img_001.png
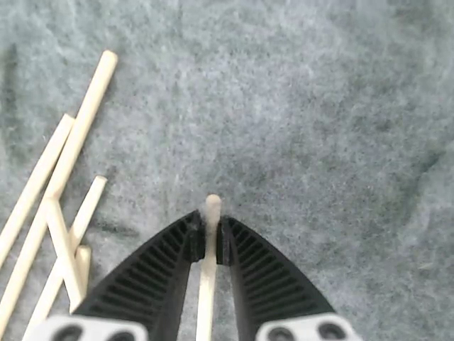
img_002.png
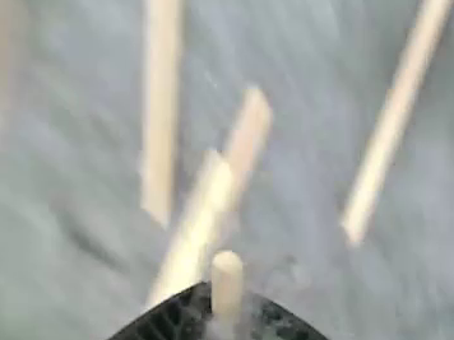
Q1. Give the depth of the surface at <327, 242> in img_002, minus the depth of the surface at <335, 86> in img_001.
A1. 11.8 cm.

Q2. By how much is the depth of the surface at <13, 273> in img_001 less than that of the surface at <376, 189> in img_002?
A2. 9.4 cm.

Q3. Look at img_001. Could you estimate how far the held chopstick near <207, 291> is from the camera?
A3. About 13.3 cm.

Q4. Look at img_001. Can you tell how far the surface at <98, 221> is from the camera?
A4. About 13.7 cm.

